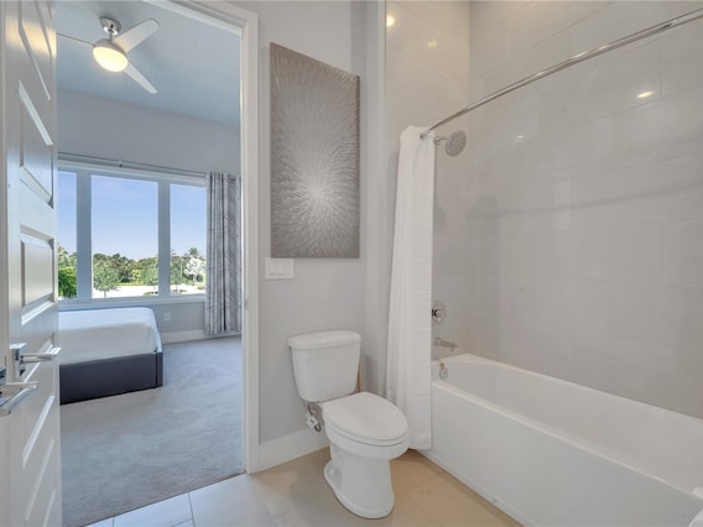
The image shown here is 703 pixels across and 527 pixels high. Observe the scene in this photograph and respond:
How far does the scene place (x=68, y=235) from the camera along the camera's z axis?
385 cm

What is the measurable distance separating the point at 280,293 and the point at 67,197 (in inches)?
146

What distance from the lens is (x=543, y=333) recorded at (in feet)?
6.22

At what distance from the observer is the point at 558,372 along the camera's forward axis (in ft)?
5.97

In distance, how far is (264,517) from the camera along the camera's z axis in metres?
1.40

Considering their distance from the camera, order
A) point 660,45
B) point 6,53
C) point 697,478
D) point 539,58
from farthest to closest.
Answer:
point 539,58
point 660,45
point 697,478
point 6,53

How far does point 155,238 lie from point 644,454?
16.9ft

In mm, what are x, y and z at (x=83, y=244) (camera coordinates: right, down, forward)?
(-3227, -232, 3922)

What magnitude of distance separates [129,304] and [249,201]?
351 cm

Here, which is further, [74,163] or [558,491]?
[74,163]

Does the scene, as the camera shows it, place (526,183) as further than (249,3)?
Yes

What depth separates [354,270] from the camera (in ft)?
6.70

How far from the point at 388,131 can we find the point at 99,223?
3.97 meters

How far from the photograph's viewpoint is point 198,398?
261 centimetres

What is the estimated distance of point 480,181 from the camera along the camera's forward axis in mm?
2239

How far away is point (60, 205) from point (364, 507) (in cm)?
455

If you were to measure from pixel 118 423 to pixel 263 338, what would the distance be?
138 centimetres

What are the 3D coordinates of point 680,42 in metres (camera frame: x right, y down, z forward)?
(1.49, -1.00, 1.39)

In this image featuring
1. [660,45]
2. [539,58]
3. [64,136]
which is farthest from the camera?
[64,136]

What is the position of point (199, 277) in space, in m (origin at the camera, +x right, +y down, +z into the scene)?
(-2.21, 0.21, 4.71)

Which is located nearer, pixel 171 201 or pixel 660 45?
pixel 660 45

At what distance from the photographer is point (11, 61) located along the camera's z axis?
62 centimetres

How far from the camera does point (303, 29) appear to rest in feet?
6.05
